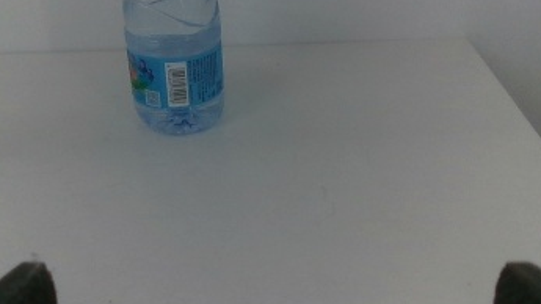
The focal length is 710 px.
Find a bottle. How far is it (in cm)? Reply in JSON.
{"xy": [168, 7], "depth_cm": 46.1}
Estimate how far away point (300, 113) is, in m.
0.53
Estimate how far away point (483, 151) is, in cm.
47.3
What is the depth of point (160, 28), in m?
0.47
